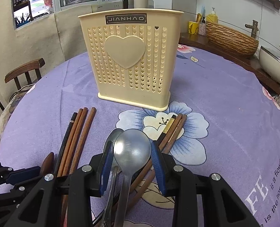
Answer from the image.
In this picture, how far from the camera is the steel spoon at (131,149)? 12.2 centimeters
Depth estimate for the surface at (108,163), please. 9.4 centimeters
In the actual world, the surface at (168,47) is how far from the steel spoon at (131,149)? 12.1 centimeters
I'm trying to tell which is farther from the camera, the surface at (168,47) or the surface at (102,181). the surface at (168,47)
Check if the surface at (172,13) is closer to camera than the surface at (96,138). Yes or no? yes
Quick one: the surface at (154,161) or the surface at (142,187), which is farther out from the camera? the surface at (142,187)
